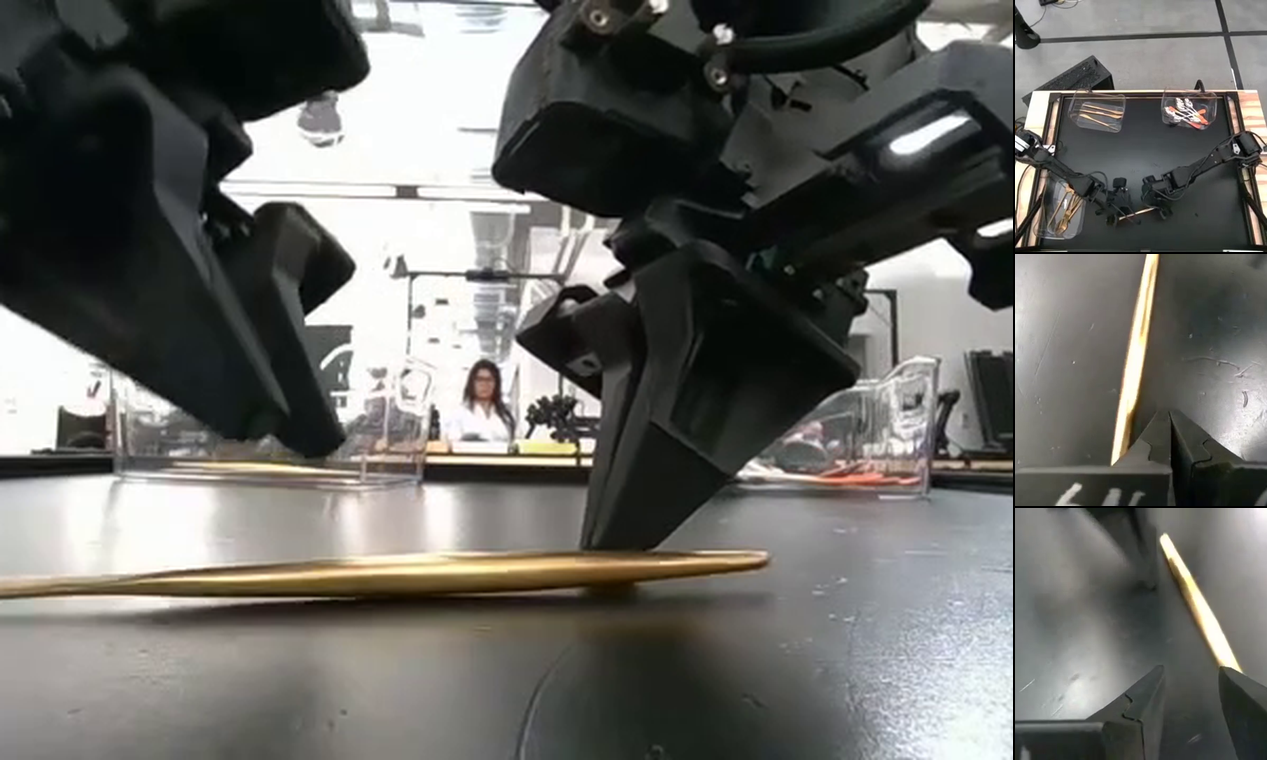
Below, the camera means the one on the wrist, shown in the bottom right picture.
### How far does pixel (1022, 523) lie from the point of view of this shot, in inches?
7.3

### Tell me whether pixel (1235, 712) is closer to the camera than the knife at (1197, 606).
yes

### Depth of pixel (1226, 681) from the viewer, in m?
0.089

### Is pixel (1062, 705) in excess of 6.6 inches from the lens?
no

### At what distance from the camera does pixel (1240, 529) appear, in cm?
17.0

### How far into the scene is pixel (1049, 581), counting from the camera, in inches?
6.5

